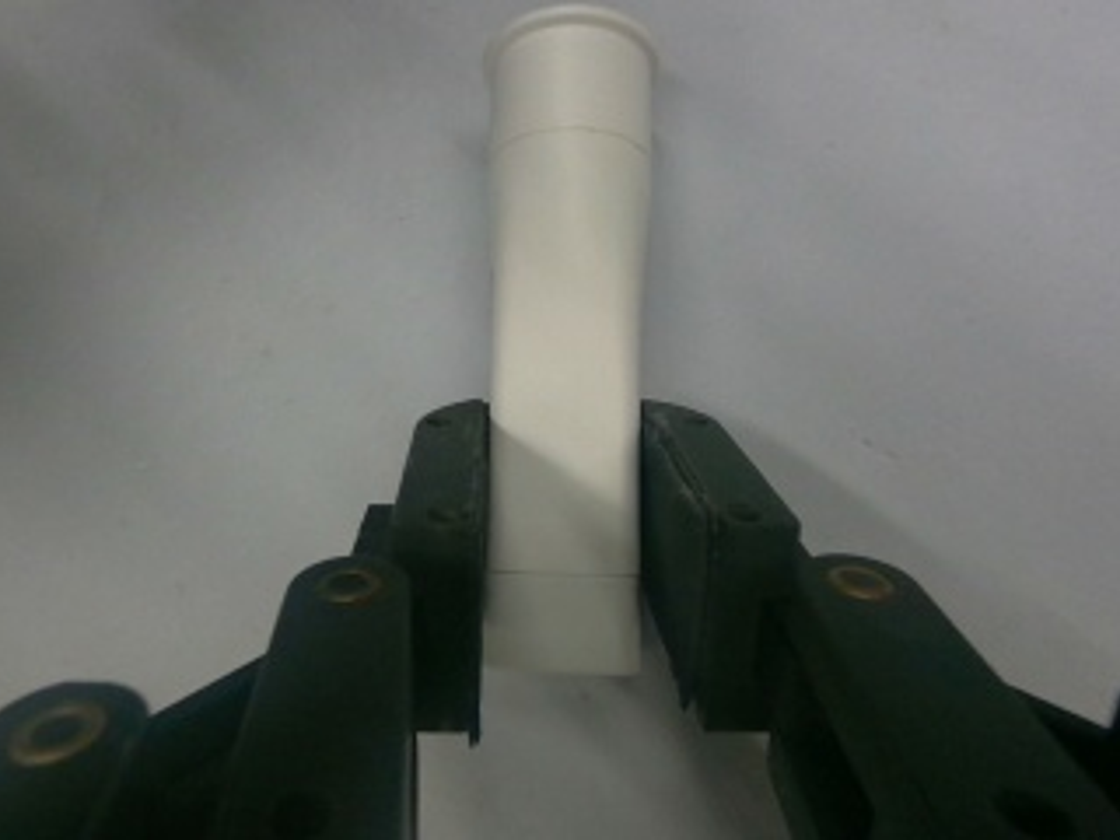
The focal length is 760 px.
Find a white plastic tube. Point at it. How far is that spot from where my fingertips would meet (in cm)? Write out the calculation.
Where the fingertips would meet: at (555, 463), depth ~ 11.2 cm
White plastic tube: at (568, 330), depth ~ 8.4 cm
Ahead = object depth - fingertip depth = 8.4 - 11.2 = -2.8 cm
Right of the fingertips ~ -0.1 cm
Down from the fingertips ~ -1.6 cm
Total distance = sqrt(ahead**2 + right**2 + down**2) = sqrt((-2.8)**2 + (-0.1)**2 + (-1.6)**2) = 3.2 cm
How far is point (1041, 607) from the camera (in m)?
0.096
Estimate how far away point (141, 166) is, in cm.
14.8
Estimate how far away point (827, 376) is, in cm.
10.8
